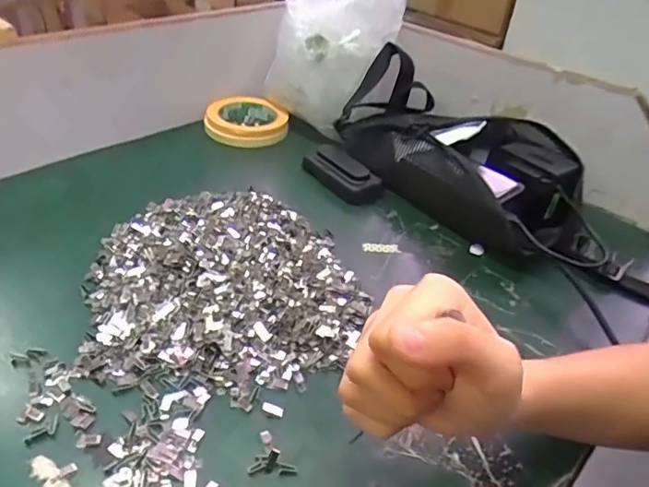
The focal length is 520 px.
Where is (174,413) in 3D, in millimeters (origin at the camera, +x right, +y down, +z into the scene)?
(-99, 113, 345)

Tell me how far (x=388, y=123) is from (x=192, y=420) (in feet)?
1.32

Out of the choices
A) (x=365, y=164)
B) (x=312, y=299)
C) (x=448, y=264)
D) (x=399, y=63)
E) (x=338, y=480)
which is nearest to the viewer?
(x=338, y=480)

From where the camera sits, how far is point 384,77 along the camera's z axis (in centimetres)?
66.6

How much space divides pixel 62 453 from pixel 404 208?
0.40 metres

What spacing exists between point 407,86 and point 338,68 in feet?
0.30

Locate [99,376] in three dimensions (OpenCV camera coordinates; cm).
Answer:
(-15.8, 9.3, 36.4)

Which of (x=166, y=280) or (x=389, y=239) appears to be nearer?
(x=166, y=280)

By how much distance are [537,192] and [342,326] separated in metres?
0.25

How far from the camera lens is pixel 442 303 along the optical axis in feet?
0.74

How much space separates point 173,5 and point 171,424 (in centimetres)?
255.4

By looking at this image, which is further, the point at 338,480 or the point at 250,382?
the point at 250,382

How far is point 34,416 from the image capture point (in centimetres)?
33.5

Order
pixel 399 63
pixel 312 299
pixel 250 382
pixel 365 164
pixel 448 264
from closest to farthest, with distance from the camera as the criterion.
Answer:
pixel 250 382 → pixel 312 299 → pixel 448 264 → pixel 365 164 → pixel 399 63

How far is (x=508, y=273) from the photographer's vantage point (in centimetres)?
49.2

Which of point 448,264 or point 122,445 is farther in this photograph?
point 448,264

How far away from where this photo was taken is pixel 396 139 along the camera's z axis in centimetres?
60.6

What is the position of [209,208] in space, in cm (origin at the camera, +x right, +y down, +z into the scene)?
(-11.4, -3.4, 51.8)

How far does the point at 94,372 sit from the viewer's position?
0.37 m

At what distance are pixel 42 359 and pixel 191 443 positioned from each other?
0.432 ft

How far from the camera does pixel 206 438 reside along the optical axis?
334 mm

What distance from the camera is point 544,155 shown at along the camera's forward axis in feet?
1.77

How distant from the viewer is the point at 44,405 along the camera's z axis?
1.120ft
